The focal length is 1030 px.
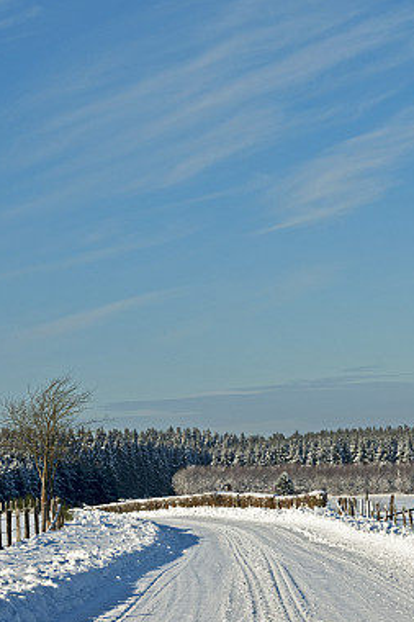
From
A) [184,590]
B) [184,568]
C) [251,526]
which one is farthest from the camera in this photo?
[251,526]

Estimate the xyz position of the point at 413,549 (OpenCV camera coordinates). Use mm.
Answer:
(6307, 7333, 31231)

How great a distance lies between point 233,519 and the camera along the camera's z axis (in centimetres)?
7047

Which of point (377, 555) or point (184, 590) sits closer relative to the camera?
point (184, 590)

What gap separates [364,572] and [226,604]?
8128mm

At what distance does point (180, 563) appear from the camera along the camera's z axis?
90.7 ft

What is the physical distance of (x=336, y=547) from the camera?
117 ft

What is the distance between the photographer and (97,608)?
56.2ft

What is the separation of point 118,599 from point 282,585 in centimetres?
353

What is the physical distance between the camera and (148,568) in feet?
86.8

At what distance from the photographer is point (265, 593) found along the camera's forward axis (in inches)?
728

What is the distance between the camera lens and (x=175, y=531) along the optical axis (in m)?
53.3

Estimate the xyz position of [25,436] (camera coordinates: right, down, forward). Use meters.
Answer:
(-10.58, 7.42, 60.91)

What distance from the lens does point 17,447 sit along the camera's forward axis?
6298 cm

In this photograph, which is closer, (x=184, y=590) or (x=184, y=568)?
(x=184, y=590)

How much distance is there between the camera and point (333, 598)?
57.5ft

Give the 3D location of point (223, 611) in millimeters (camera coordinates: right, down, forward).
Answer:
(256, 4653, 15865)

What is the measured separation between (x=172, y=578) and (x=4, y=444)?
4572 centimetres

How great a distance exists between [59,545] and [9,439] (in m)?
29.1

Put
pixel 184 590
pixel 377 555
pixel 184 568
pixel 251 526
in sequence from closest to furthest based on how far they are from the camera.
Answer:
pixel 184 590
pixel 184 568
pixel 377 555
pixel 251 526

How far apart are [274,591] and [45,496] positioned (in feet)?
115

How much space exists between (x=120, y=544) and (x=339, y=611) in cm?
2107

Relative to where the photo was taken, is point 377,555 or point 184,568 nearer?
point 184,568
